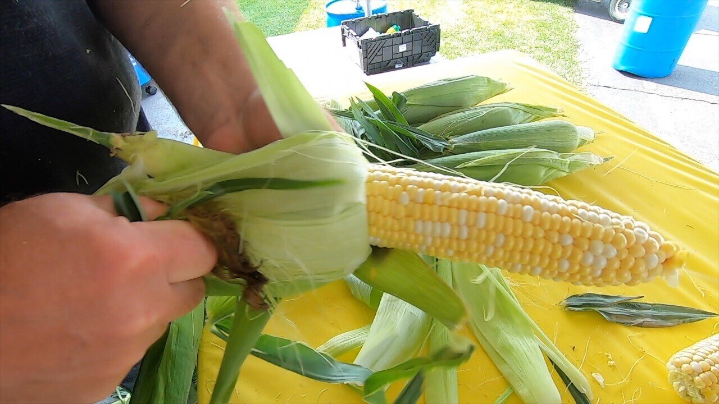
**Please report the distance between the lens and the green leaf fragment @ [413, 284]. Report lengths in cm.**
29 centimeters

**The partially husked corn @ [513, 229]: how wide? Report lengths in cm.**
5 centimeters

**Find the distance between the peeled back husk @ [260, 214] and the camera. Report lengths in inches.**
11 inches

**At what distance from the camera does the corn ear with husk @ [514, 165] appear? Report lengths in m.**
0.46 meters

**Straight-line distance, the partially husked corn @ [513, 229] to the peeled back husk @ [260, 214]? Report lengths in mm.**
141 millimeters

